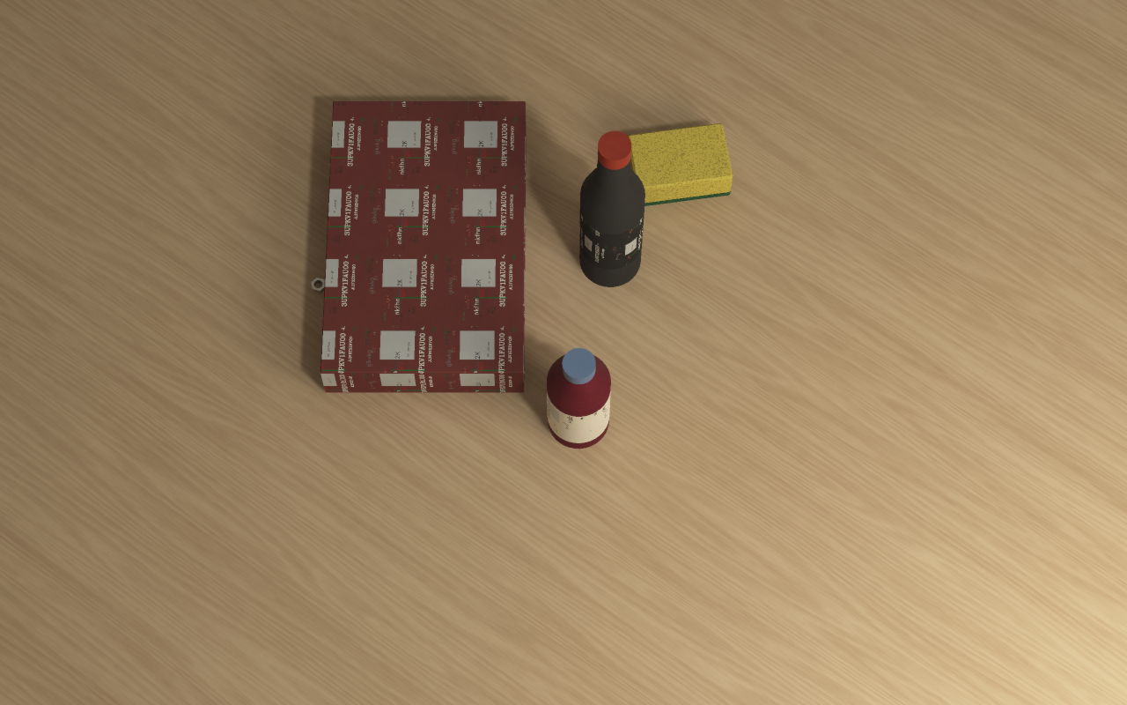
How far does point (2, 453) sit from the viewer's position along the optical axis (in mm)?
2157

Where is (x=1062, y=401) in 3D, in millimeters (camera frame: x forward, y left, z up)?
(2177, -474, -46)

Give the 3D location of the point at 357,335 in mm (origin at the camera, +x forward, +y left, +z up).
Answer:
(2149, 194, 16)

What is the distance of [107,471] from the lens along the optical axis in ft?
7.051

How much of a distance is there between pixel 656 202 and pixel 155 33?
54.6cm

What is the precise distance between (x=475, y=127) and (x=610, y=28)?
203 millimetres

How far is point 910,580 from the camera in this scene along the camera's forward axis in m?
2.106

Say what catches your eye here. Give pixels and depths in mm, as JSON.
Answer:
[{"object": "sponge", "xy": [682, 164], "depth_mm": 2234}]

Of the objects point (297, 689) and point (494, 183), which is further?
point (494, 183)

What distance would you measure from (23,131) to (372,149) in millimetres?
363

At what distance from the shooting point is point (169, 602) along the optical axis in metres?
2.098

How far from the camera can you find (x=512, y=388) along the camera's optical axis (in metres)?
2.169

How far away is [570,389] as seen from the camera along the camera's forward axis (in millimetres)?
2058

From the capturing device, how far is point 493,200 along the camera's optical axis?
2206 millimetres

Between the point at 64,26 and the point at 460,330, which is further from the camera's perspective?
the point at 64,26

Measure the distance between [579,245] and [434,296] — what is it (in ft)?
0.499

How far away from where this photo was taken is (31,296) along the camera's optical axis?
222.1 cm

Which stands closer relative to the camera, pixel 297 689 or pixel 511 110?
pixel 297 689
